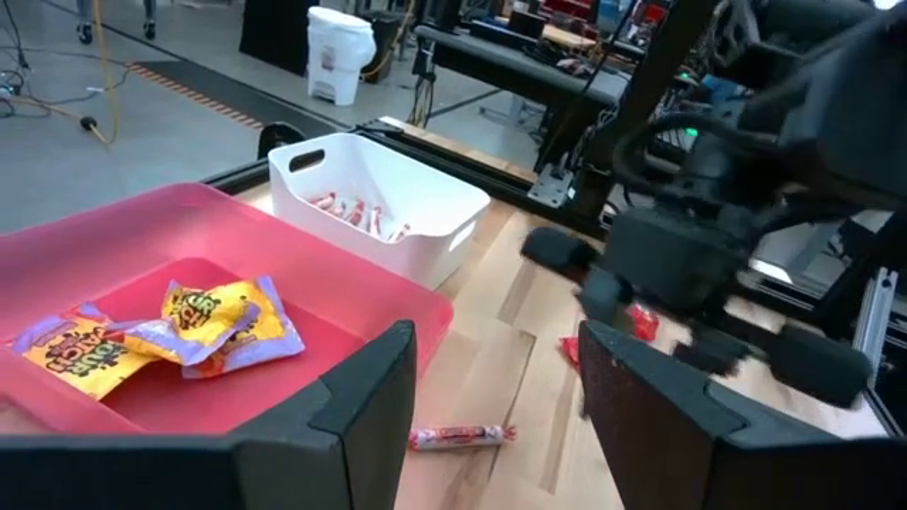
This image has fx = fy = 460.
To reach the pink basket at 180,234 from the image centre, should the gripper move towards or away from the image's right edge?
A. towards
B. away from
B
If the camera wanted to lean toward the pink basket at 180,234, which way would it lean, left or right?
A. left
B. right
A
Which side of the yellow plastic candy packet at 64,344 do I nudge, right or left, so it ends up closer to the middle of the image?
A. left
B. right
A
